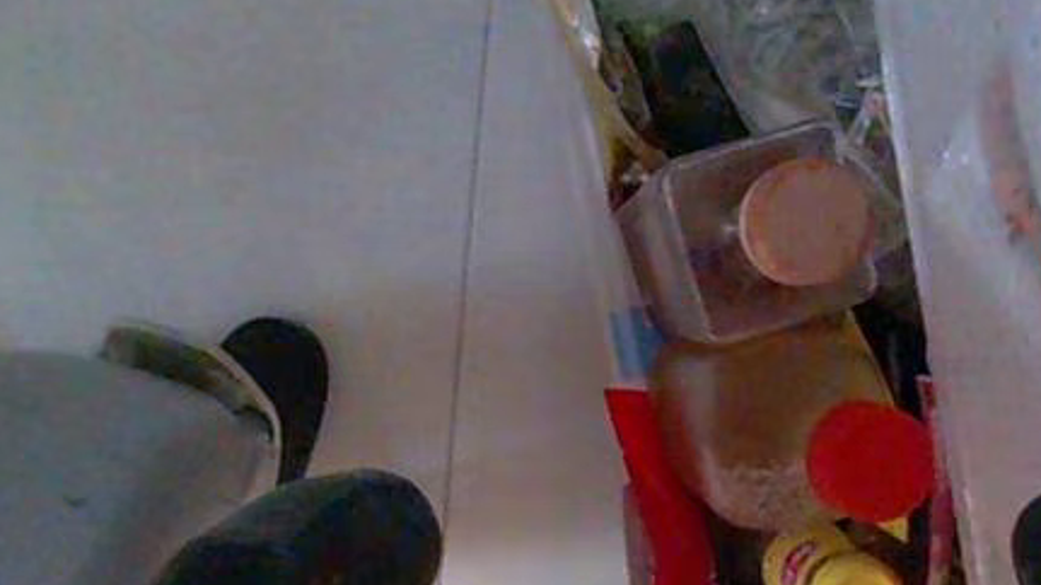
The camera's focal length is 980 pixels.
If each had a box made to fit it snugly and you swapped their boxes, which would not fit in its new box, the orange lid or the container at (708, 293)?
the container

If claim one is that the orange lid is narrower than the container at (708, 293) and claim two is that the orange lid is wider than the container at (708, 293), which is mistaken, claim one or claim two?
claim two

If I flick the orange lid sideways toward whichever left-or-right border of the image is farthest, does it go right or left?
left

